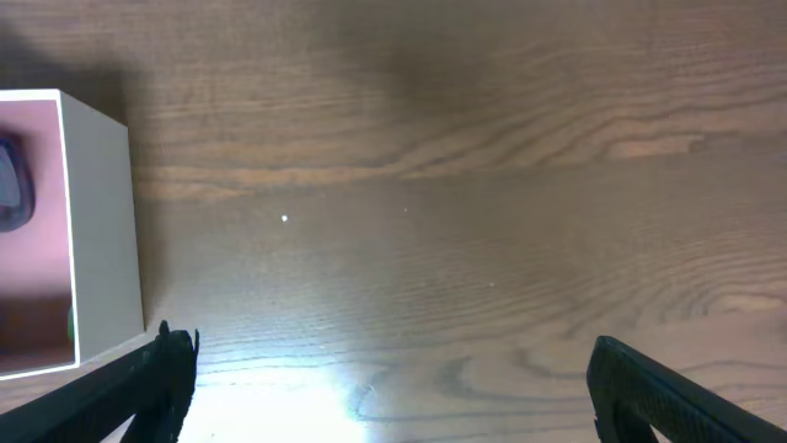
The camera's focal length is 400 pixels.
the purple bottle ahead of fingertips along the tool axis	23.2 centimetres
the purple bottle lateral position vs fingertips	left: 31.4 centimetres
